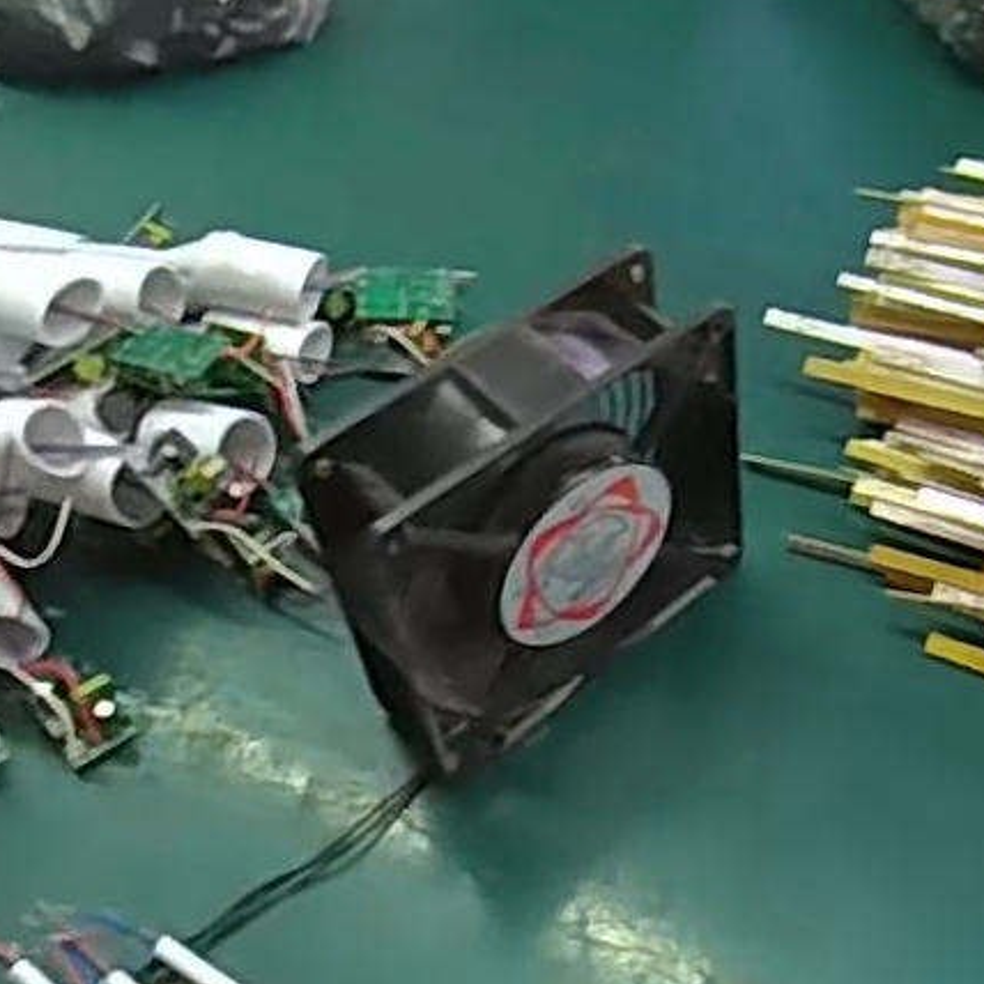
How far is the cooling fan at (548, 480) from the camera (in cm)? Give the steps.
Edge pixels: (336, 604), (736, 325)
True size ≈ 14.0 cm
Size in pixels = sqrt((736 - 336)^2 + (604 - 325)^2) = 488 px
Focal length ≈ 1340 px
Distance = focal length * true size / size in pixels = 1340 * 14.0 / 488 = 38.4 cm
